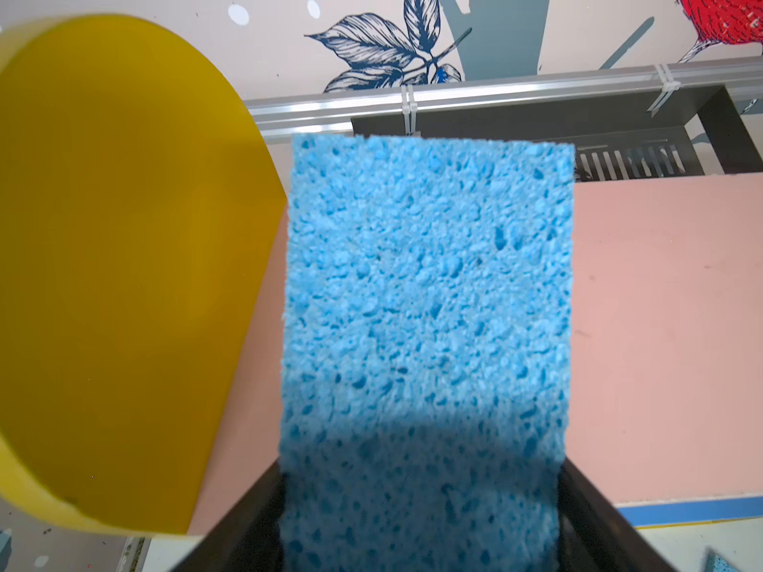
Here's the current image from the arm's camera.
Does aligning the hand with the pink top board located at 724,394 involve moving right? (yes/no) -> Yes
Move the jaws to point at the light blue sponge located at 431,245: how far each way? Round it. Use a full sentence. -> Pointing the fingers straight at the light blue sponge located at 431,245 calls for a shift of 0 centimeters to the right and 6 centimeters up.
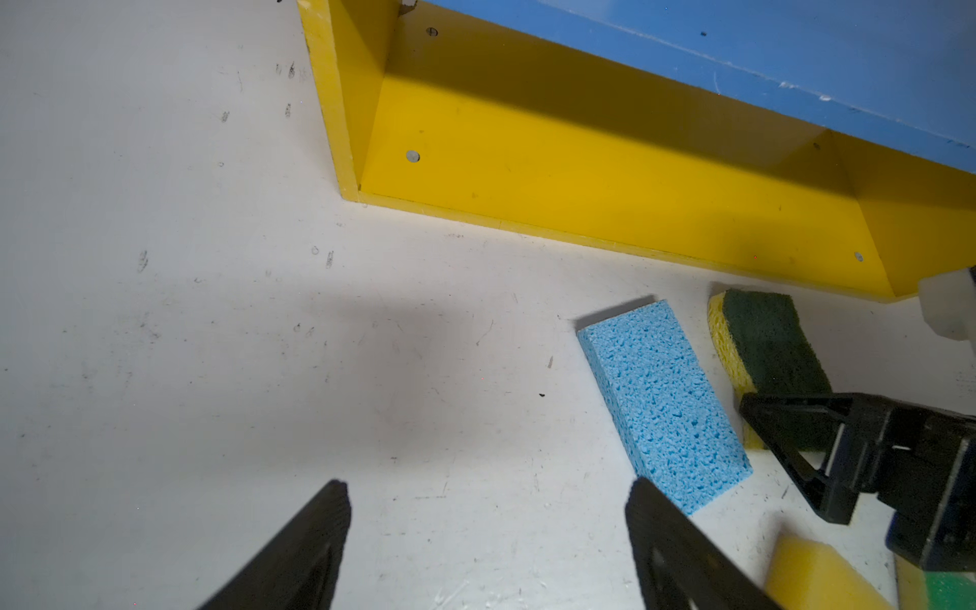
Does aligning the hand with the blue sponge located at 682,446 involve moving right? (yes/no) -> Yes
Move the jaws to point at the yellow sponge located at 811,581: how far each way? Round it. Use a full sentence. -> Pointing the fingers straight at the yellow sponge located at 811,581 calls for a shift of 19 centimeters to the right and 14 centimeters down.
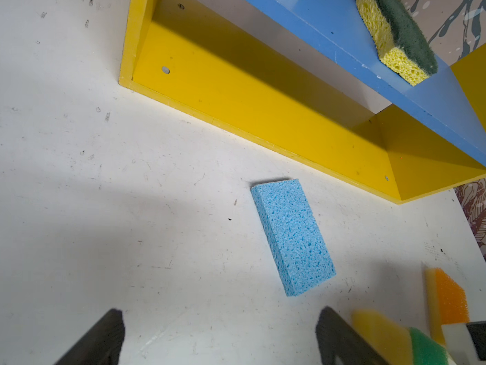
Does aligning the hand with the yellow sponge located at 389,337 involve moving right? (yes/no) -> Yes
